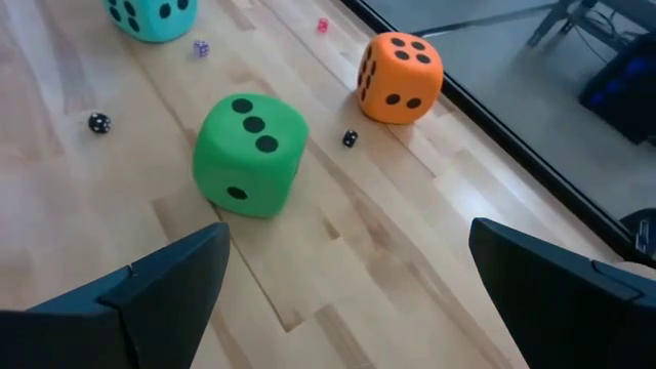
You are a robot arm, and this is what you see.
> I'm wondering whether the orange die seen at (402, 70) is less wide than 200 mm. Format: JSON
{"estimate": true}
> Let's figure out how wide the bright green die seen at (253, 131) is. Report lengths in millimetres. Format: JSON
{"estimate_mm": 77}
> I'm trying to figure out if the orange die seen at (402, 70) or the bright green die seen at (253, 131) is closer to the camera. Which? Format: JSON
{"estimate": "bright green die"}
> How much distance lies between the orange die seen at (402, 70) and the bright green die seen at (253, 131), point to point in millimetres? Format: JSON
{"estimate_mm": 187}
